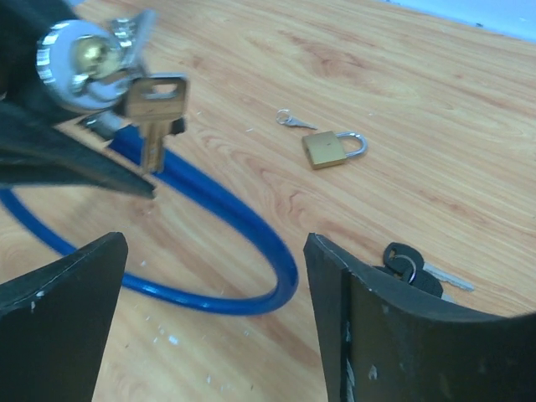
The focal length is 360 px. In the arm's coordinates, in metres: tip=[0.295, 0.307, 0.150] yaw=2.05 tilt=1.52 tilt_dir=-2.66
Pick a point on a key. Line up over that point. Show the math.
Key: pixel (157, 105)
Going straight down, the gripper lands at: (241, 338)
Error right in the image ~ -0.007 m
Error up in the image ~ 0.013 m
Image right, in the arm's axes = (cos(yaw), sin(yaw)) = (cos(2.05), sin(2.05)) = (-0.461, 0.887)
Image up, in the arm's axes = (-sin(yaw), cos(yaw)) = (-0.887, -0.461)
Move = error right * image right + error up * image up = -0.007 * (-0.461, 0.887) + 0.013 * (-0.887, -0.461) = (-0.008, -0.012) m
Goal = tip + move = (0.295, 0.307) + (-0.008, -0.012) = (0.287, 0.295) m
Distance to move = sqrt((-0.008)**2 + (-0.012)**2) = 0.014 m
Lined up to begin with (within 0.02 m)? 0.014 < 0.02, so yes
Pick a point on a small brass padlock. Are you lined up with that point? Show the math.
Small brass padlock: pixel (324, 150)
Going straight down, the gripper lands at: (241, 338)
Error right in the image ~ 0.083 m
Error up in the image ~ 0.163 m
Image right, in the arm's axes = (cos(yaw), sin(yaw)) = (cos(2.05), sin(2.05)) = (-0.461, 0.887)
Image up, in the arm's axes = (-sin(yaw), cos(yaw)) = (-0.887, -0.461)
Move = error right * image right + error up * image up = 0.083 * (-0.461, 0.887) + 0.163 * (-0.887, -0.461) = (-0.183, -0.002) m
Goal = tip + move = (0.295, 0.307) + (-0.183, -0.002) = (0.112, 0.305) m
Distance to move = sqrt((-0.183)**2 + (-0.002)**2) = 0.183 m
Lined up (within 0.02 m)? 0.183 >= 0.02, so no
